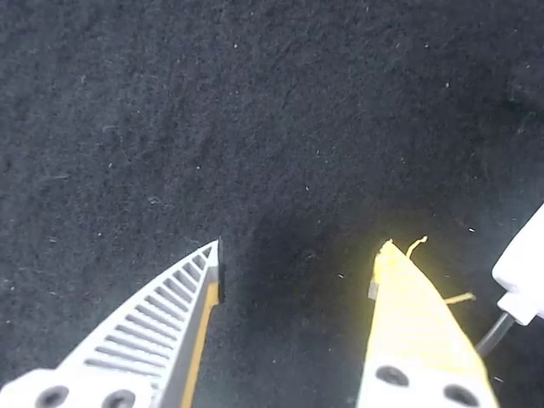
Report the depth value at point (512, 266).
14.1 centimetres from the camera.
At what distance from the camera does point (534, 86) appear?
15.1 centimetres from the camera.
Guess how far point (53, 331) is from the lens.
The depth is 14.3 centimetres.
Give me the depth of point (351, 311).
14.6 centimetres, roughly.
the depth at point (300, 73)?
Looks like 14.7 centimetres.
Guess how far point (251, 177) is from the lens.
The depth is 14.6 centimetres.
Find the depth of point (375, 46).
Point (375, 46) sits about 14.9 centimetres away.
